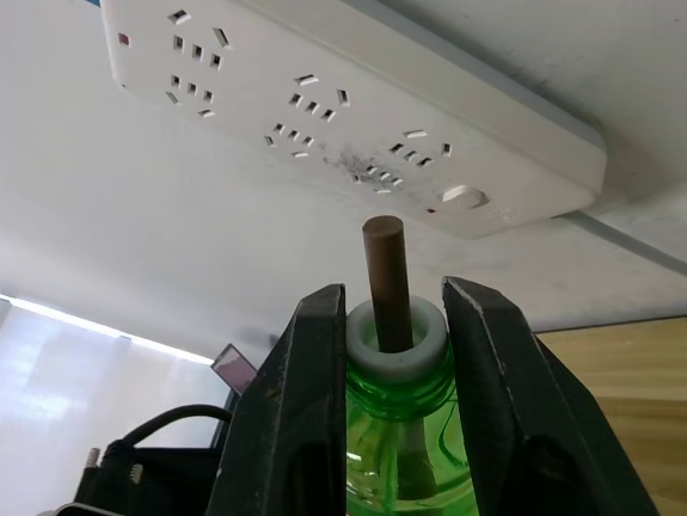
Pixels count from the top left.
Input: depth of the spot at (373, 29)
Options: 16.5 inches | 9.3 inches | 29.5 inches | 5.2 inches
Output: 5.2 inches
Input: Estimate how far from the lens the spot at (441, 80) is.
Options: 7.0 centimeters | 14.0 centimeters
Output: 14.0 centimeters
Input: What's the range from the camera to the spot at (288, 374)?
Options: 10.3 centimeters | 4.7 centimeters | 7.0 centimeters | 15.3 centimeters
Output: 7.0 centimeters
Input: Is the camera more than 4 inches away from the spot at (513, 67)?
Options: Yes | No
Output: Yes
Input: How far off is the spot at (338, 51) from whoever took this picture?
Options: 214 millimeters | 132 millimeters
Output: 132 millimeters
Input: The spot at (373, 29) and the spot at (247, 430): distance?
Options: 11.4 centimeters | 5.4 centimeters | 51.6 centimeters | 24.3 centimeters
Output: 11.4 centimeters
